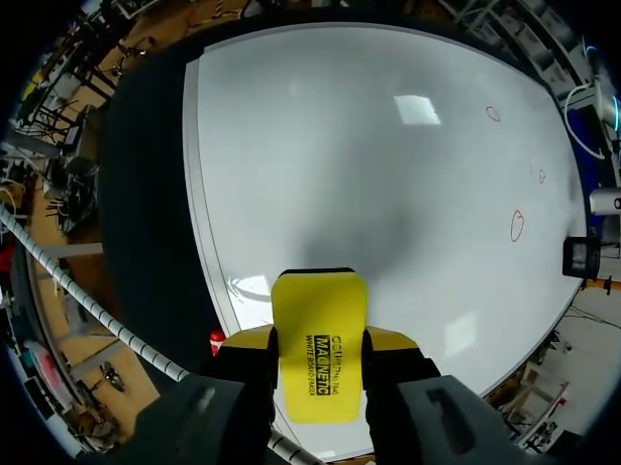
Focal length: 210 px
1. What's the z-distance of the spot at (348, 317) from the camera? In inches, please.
3.6
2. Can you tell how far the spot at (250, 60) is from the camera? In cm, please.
17.1
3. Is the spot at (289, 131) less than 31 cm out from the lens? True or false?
true
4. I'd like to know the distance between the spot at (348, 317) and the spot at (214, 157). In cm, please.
16.7
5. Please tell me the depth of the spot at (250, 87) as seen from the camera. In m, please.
0.170
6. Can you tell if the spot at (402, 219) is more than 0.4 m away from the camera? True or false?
false
